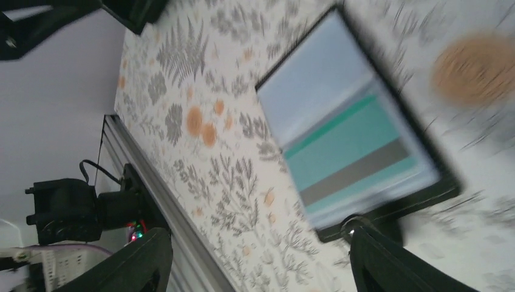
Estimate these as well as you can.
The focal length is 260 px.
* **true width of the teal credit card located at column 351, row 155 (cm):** 5.6
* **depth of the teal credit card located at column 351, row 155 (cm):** 17.7
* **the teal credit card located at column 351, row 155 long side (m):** 0.085
